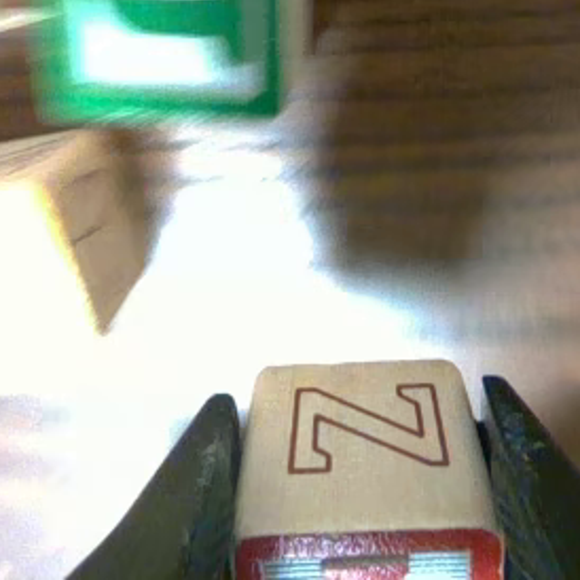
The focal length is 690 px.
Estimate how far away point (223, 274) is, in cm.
13.1
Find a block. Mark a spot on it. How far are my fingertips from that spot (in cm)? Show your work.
Where the fingertips would meet: pixel (338, 447), depth ≈ 9.5 cm
Block: pixel (363, 504), depth ≈ 7.5 cm
Forward = object depth - fingertip depth = 7.5 - 9.5 = -2.0 cm
Right of the fingertips ≈ 0.3 cm
Down from the fingertips ≈ -0.1 cm
Straight-line distance = sqrt(forward^2 + right^2 + down^2) = sqrt((-2.0)^2 + 0.3^2 + (-0.1)^2) = 2.0 cm
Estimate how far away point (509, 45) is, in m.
0.113
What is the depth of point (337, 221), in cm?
12.6
